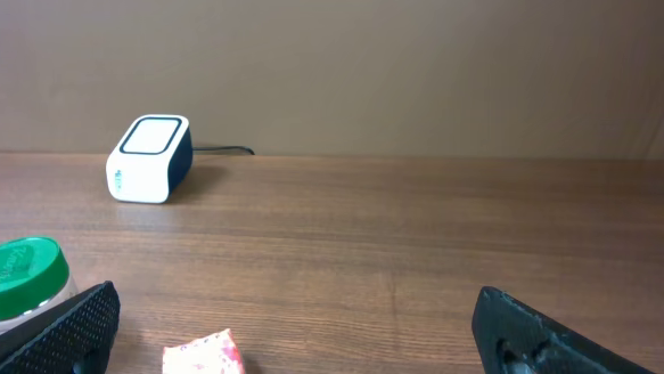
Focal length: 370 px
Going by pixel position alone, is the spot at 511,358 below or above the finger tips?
below

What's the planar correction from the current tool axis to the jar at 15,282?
0.193 m left, 0.105 m down

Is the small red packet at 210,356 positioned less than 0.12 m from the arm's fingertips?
no

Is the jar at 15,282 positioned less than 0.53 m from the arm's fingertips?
yes

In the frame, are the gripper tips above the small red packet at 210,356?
yes

